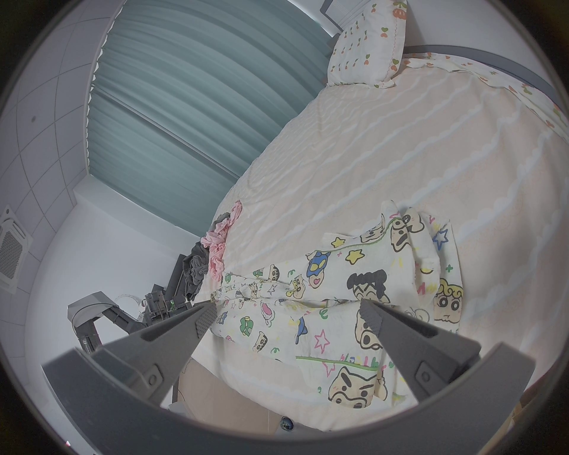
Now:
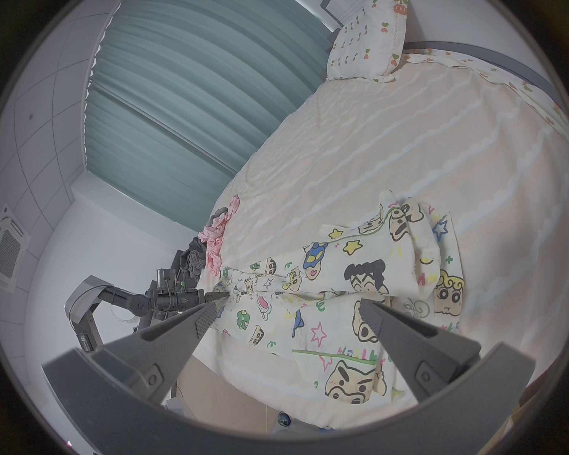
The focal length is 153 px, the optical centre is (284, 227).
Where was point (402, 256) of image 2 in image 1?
[403, 266]
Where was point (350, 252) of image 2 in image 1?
[353, 262]
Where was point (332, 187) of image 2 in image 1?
[334, 195]
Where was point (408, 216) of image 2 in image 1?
[409, 226]
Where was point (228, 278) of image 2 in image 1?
[230, 283]
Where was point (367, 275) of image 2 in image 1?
[369, 285]
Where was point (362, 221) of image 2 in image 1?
[364, 230]
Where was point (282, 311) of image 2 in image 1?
[285, 318]
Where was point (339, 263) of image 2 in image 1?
[342, 272]
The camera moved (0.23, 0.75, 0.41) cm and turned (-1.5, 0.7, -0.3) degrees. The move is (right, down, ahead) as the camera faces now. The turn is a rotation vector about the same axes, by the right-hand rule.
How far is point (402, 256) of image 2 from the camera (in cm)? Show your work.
Same point in image 1: (403, 266)
Lens distortion: too large to triangulate
Depth by eye ≈ 10.8 cm
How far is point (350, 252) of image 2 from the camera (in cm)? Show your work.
Same point in image 1: (353, 262)
Lens distortion: small
Corrected for the turn = (353, 262) rotated by (1.5, -0.7, 0.3) degrees = (350, 258)
Parallax in y = 258 − 252 = 6 px, too small to triangulate
Depth by eye ≈ 16.2 cm
